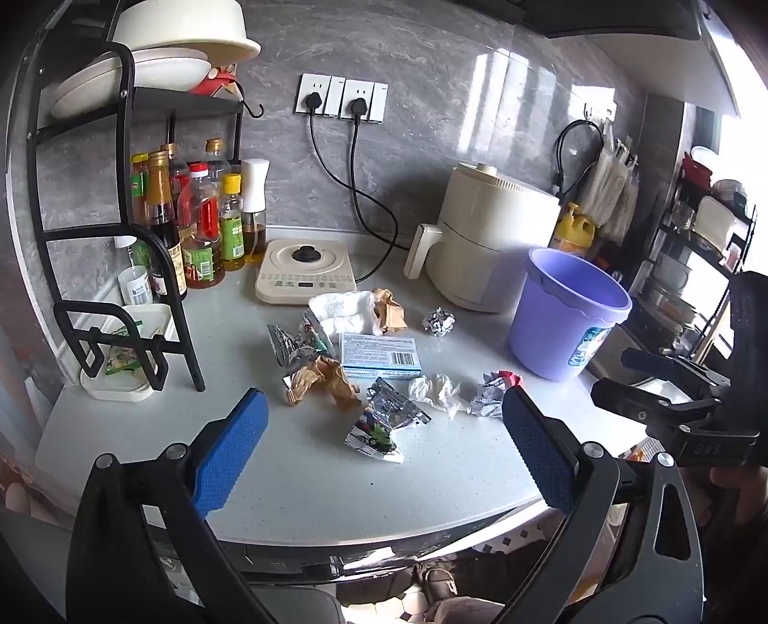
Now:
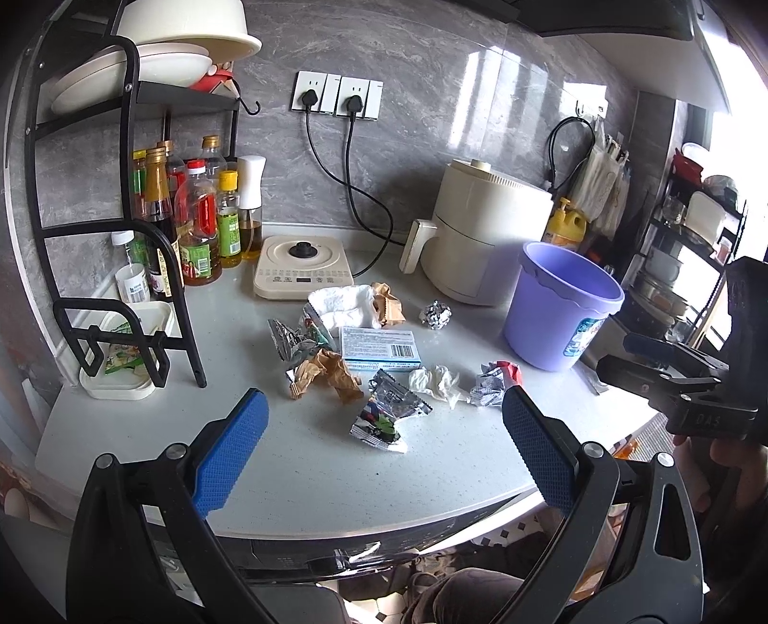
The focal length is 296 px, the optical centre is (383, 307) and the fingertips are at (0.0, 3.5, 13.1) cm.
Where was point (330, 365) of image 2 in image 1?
[329, 372]
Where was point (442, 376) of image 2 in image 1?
[443, 385]
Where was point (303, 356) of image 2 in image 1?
[301, 362]
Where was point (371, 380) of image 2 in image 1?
[369, 388]
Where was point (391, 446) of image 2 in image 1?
[387, 456]
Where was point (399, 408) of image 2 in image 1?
[396, 417]
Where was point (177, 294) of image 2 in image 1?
[174, 301]
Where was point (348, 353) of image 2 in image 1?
[347, 360]
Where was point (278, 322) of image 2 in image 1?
[277, 327]
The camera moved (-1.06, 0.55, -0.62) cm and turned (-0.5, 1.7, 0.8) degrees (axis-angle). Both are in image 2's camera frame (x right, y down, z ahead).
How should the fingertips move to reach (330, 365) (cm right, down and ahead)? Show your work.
Same point in image 1: (329, 372)
Lens distortion: small
With the camera's turn undone = (329, 372) rotated by (0.5, -1.7, -0.8) degrees = (321, 370)
Disparity in x = 321 - 330 = -9 px, too small to triangulate
Depth by eye ≈ 34.6 cm
Right of the camera ≈ -6.3 cm
Down from the camera ≈ 6.9 cm
From the fingertips = (right, down, depth) - fingertips = (-6.3, 6.9, 34.6) - (0.0, 3.5, 13.1) = (-6.3, 3.4, 21.5) cm
Would closing now pinch that exact spot? no
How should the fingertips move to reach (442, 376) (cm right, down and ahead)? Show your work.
Same point in image 1: (443, 385)
Lens distortion: small
With the camera's turn undone = (443, 385) rotated by (0.5, -1.7, -0.8) degrees = (435, 381)
Disparity in x = 435 - 442 = -7 px, too small to triangulate
Depth by eye ≈ 37.0 cm
Right of the camera ≈ 7.7 cm
Down from the camera ≈ 8.8 cm
From the fingertips = (right, down, depth) - fingertips = (7.7, 8.8, 37.0) - (0.0, 3.5, 13.1) = (7.7, 5.3, 23.9) cm
Would closing now pinch that exact spot? no
